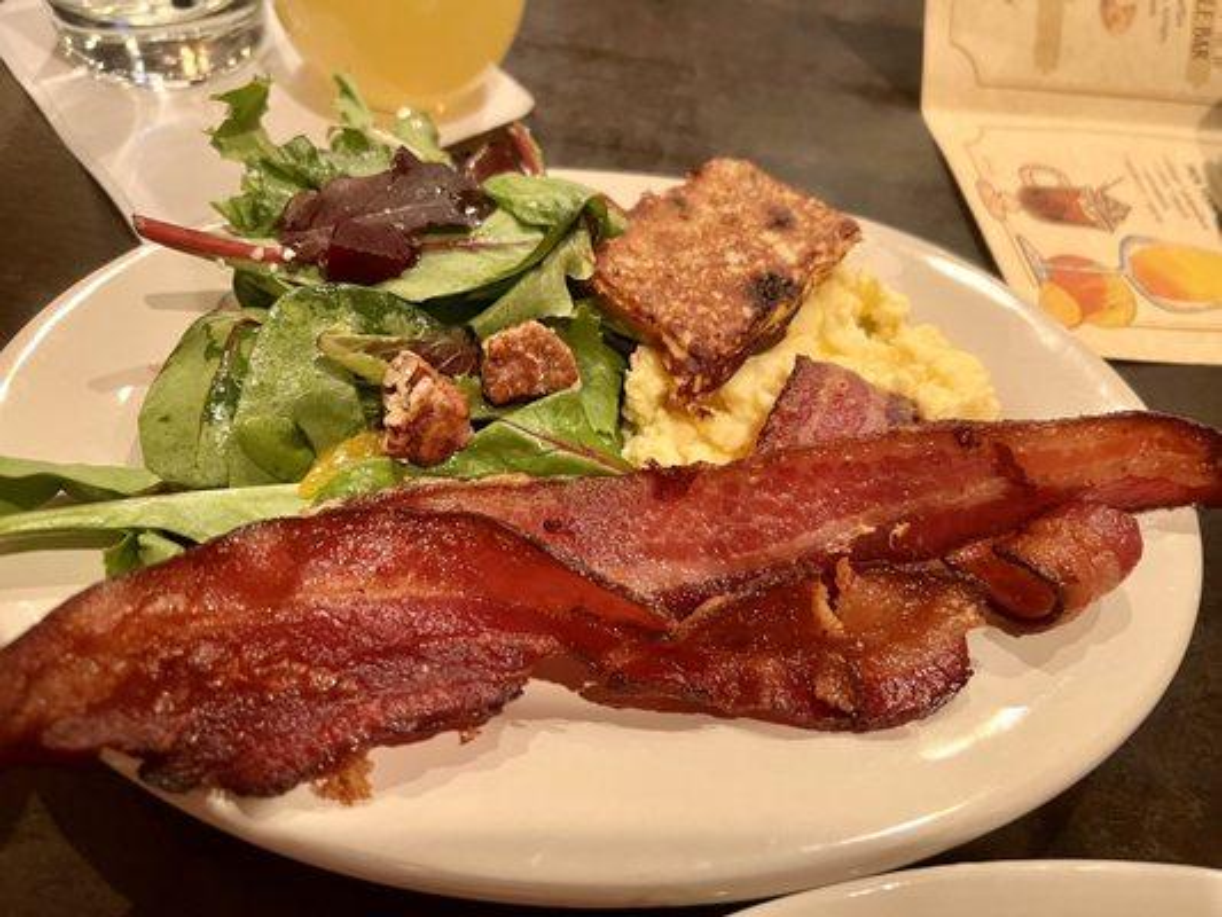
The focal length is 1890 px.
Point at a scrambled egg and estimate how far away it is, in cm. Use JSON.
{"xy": [817, 335], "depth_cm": 48.0}
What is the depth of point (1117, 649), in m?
0.400
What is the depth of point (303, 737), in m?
0.362
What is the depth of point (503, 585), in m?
0.384
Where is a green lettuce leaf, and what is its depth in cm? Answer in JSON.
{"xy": [310, 379], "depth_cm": 43.8}
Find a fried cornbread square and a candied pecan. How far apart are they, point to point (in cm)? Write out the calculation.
Fried cornbread square: at (718, 269), depth ≈ 46.7 cm
Candied pecan: at (423, 413), depth ≈ 42.4 cm
Difference across the image ≈ 7.8 cm
Depth difference = 46.7 - 42.4 = 4.3 cm
Straight-line distance = √(difference across the image² + depth difference²) = √(7.8² + 4.3²) = 8.9 cm
